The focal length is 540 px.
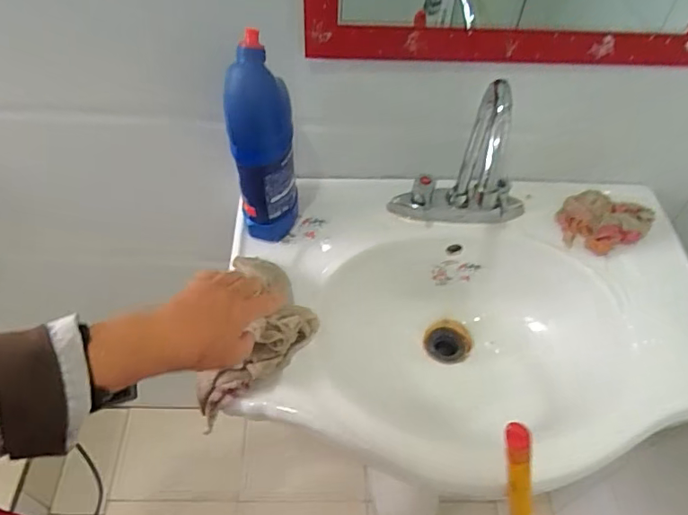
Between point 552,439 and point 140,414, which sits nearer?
point 552,439

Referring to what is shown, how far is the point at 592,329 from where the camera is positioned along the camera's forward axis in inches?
27.44

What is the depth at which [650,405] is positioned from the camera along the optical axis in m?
0.592

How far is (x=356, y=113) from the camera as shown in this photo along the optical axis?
682 millimetres

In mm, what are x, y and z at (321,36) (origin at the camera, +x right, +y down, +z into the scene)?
(-25, -252, 611)

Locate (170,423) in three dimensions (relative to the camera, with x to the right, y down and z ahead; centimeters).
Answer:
(-44.0, 42.2, 136.0)

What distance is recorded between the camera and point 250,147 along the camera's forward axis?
1.938 ft

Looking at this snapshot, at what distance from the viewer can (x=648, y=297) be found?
659mm

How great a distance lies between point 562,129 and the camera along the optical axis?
742 mm

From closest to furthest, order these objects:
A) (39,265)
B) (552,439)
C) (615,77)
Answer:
(552,439) < (615,77) < (39,265)

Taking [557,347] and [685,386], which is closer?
[685,386]

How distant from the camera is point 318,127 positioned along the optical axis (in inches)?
27.92

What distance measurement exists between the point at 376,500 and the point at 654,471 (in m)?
0.597

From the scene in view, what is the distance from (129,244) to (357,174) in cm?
45.6

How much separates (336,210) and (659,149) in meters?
0.472

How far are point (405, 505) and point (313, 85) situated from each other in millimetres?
1010

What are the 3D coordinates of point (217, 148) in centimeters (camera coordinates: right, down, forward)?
(-17.5, -15.2, 74.7)

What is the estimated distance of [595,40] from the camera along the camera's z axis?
629mm

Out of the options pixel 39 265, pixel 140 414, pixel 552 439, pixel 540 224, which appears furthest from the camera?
pixel 140 414

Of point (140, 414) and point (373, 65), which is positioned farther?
point (140, 414)

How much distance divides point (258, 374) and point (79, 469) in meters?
0.250

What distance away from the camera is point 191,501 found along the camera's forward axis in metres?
1.282

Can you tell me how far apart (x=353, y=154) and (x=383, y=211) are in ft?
0.298
